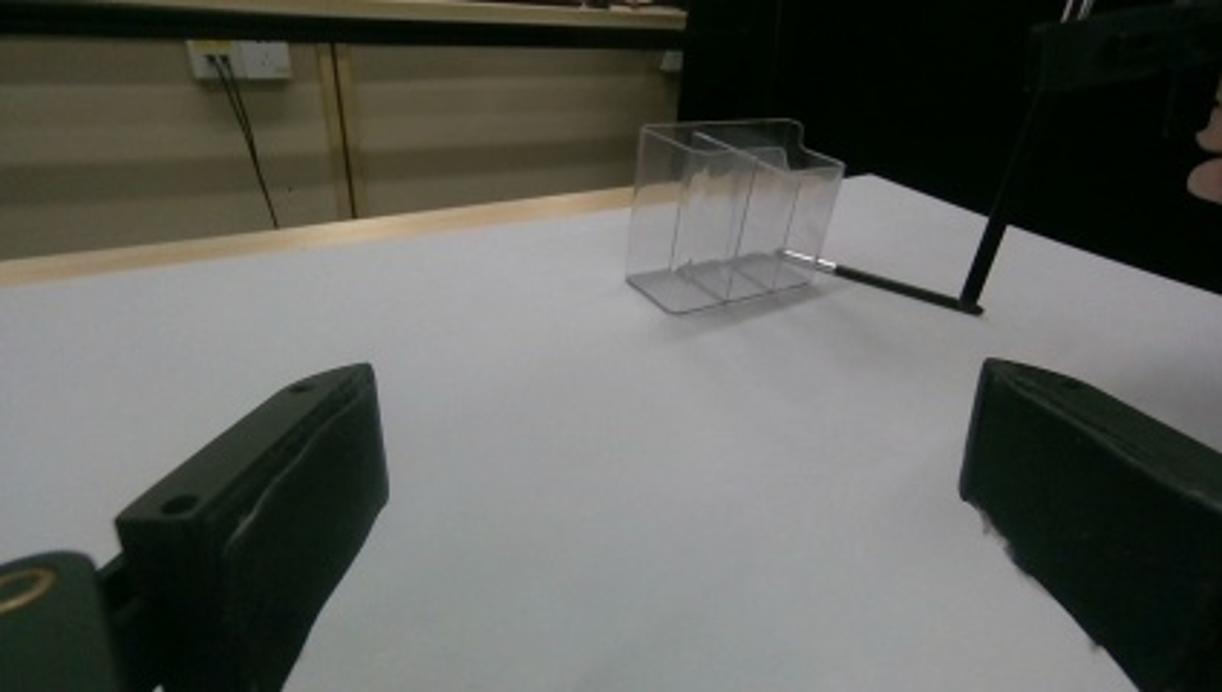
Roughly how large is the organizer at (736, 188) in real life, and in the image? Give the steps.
Actual size ≈ 13.1 cm
Opposite edges: (633, 219), (831, 212)
Size in the image = √((831 − 633)² + (219 − 212)²) = 198 px
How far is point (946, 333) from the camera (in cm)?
39.8
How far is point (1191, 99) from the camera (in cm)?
25.1
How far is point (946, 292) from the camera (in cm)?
45.3
